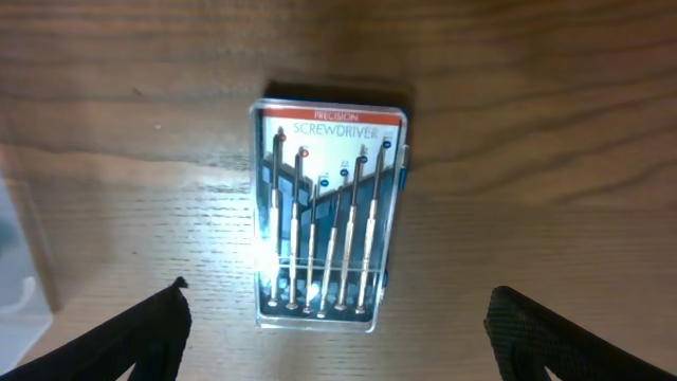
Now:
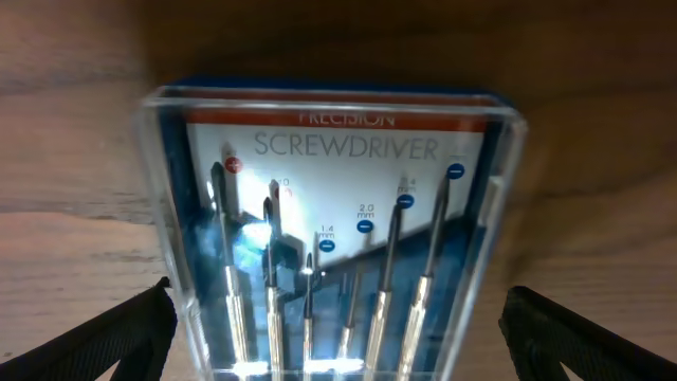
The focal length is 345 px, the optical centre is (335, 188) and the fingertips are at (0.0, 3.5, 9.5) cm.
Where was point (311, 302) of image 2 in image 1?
[315, 214]
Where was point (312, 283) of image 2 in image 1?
[316, 203]
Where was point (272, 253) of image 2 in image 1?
[297, 185]
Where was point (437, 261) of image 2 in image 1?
[378, 192]
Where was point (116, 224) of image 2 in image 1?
[216, 169]
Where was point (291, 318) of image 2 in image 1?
[304, 223]
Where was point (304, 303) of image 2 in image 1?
[311, 213]
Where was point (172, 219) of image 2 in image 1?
[254, 166]
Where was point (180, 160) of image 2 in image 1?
[259, 135]
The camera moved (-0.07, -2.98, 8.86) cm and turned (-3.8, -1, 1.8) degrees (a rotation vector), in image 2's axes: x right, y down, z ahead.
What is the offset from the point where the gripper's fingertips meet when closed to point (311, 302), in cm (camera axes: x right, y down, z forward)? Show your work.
Same point in image 1: (315, 214)
Lens distortion: small
Corrected for the turn = (315, 214) rotated by (3.8, 1, -1.8) degrees = (322, 192)
Shift in y = 192 - 302 = -110 px
Pixels from centre = 192 - 188 = 4 px
Depth = (focal length · move down - pixels from centre · move ahead) / shift = (345 · (-2.98) - 4 · 8.86) / (-110) = (-1028.1 - 35.44) / (-110) = -1063.54 / (-110) = 9.7 cm
Right of the camera = (x - centre x) · depth / focal length = (311 - 335) · 9.7 / 345 = -0.7 cm
Down from the camera = (y - centre y) · depth / focal length = (302 - 188) · 9.7 / 345 = 3.2 cm
Offset = (right, down, depth) - fingertips = (-0.7, 3.2, 9.7) - (0.0, 3.5, 9.5) = (-0.7, -0.3, 0.2) cm
Between the fingers? yes
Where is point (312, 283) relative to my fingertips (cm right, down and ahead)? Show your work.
Same point in image 1: (316, 203)
Lens distortion: small
Corrected for the turn = (316, 203) rotated by (3.8, 1, -1.8) degrees = (322, 181)
Shift in y = 181 - 283 = -102 px
Pixels from centre = 181 - 188 = -7 px
Depth = (focal length · move down - pixels from centre · move ahead) / shift = (345 · (-2.98) - (-7) · 8.86) / (-102) = (-1028.1 - (-62.02)) / (-102) = -966.08 / (-102) = 9.5 cm
Right of the camera = (x - centre x) · depth / focal length = (312 - 335) · 9.5 / 345 = -0.6 cm
Down from the camera = (y - centre y) · depth / focal length = (283 - 188) · 9.5 / 345 = 2.6 cm
Offset = (right, down, depth) - fingertips = (-0.6, 2.6, 9.5) - (0.0, 3.5, 9.5) = (-0.6, -0.9, 0.0) cm
Between the fingers? yes
